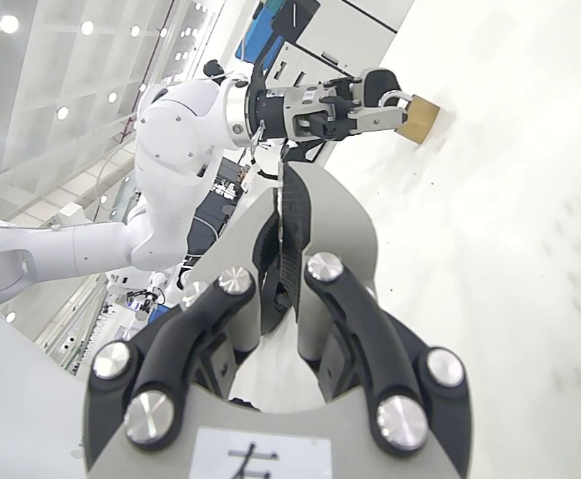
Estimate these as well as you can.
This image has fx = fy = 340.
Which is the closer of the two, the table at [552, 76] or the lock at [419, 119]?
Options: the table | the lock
the table
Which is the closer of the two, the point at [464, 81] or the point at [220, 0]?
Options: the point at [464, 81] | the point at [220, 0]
the point at [464, 81]
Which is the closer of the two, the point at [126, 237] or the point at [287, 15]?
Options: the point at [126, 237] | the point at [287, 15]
the point at [287, 15]
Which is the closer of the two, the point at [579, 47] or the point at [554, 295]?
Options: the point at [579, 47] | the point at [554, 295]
the point at [554, 295]
